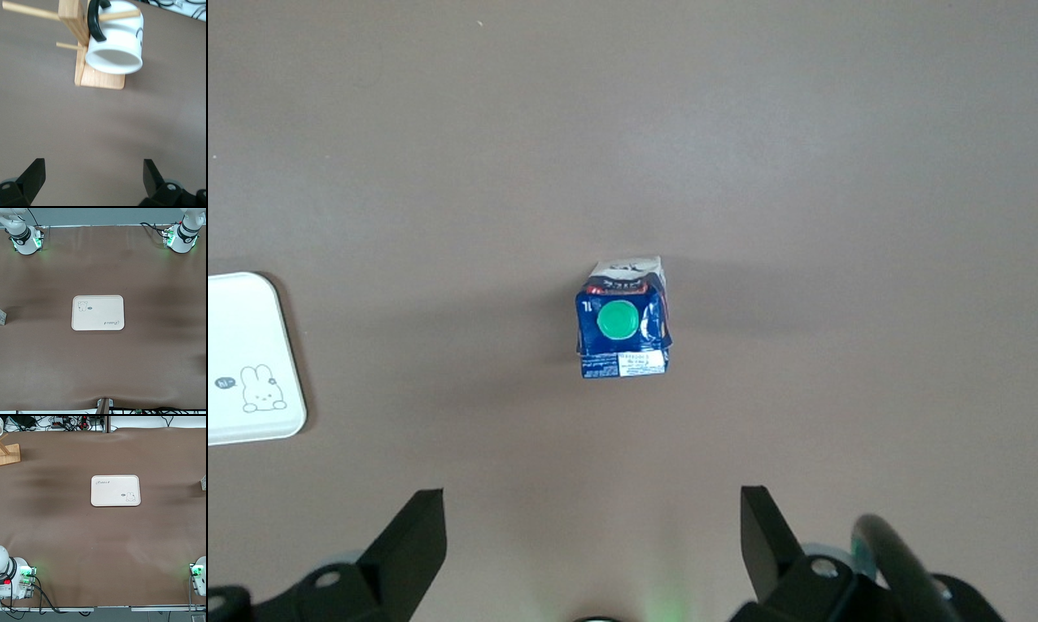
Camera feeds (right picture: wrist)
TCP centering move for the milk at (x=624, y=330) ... Right: 1.1 centimeters; up: 1.6 centimeters
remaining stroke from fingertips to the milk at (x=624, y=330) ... 24.9 centimeters
